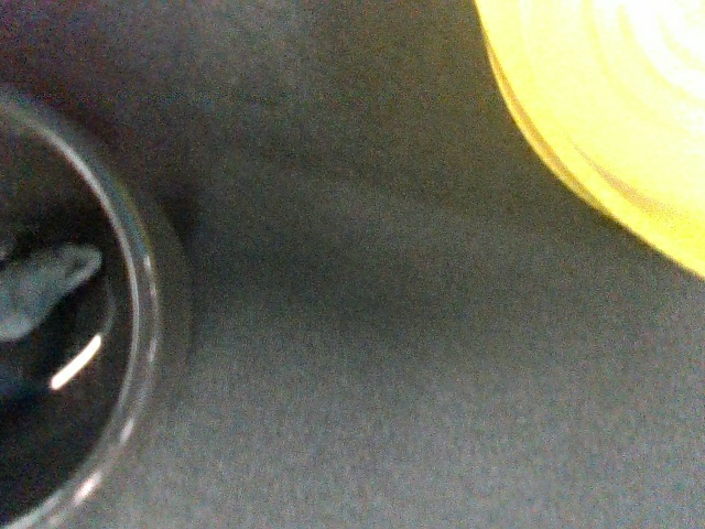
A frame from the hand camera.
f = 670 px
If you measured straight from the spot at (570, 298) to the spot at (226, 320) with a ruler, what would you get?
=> ~69 mm
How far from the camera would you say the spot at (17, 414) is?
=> ~121 mm
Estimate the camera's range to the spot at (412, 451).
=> ~135 mm
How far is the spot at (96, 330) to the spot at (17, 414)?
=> ~20 mm
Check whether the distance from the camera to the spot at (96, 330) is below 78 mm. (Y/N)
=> N
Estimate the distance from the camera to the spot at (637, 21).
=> ~133 mm
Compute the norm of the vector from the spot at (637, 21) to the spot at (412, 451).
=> ~96 mm
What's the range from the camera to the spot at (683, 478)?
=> ~134 mm
